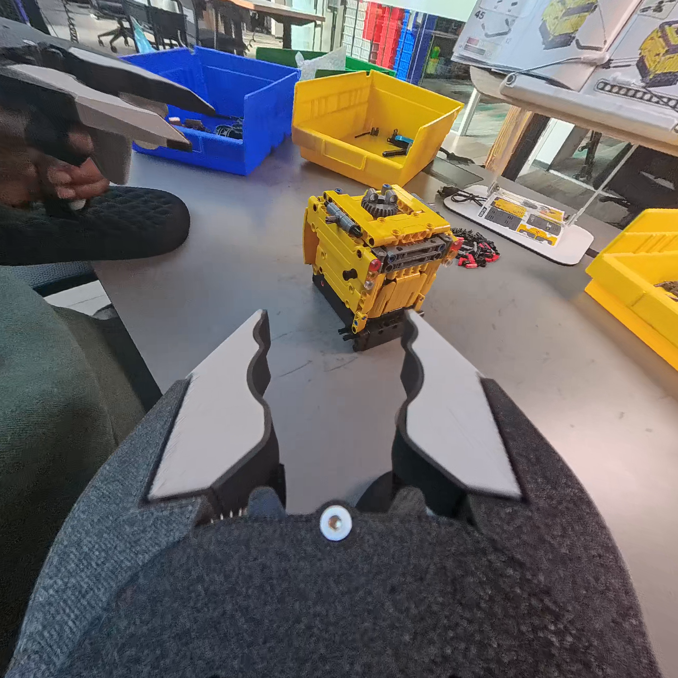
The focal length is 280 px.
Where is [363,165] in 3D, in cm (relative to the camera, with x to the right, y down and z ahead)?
(4.0, -27.7, 45.4)

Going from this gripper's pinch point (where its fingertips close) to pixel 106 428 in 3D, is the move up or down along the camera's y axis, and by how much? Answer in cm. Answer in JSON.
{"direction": "down", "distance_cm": 6.6}

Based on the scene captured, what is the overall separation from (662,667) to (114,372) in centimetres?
36.7

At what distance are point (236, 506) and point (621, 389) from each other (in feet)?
1.176

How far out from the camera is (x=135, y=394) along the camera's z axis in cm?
19.8

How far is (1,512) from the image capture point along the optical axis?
112 millimetres

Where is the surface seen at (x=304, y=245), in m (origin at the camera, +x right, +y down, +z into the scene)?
(-0.032, -0.085, 0.259)

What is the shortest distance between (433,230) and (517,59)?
0.349m

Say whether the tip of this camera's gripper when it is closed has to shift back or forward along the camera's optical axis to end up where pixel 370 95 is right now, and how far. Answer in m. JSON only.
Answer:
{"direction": "forward", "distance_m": 0.474}

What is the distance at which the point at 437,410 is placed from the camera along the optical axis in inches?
3.12

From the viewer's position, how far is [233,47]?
285.7 centimetres

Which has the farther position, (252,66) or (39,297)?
(252,66)

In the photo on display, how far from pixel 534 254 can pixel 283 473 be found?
0.456 m

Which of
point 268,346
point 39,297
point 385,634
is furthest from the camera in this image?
point 39,297

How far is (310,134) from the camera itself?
463 millimetres

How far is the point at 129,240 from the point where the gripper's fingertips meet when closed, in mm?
263

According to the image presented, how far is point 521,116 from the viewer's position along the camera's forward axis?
35.23 inches

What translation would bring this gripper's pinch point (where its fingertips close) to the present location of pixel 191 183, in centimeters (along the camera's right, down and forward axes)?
(-21.4, -21.2, 26.1)

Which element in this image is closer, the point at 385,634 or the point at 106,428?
the point at 385,634

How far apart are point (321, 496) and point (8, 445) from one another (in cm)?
15.1

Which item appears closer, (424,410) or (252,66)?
(424,410)

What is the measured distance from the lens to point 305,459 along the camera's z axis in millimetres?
191

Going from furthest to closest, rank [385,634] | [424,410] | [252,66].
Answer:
[252,66] > [424,410] > [385,634]

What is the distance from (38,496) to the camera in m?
0.125

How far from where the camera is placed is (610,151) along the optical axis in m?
3.179

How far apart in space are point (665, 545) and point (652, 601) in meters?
0.042

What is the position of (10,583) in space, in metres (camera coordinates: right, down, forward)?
(-0.131, 0.097, 0.113)
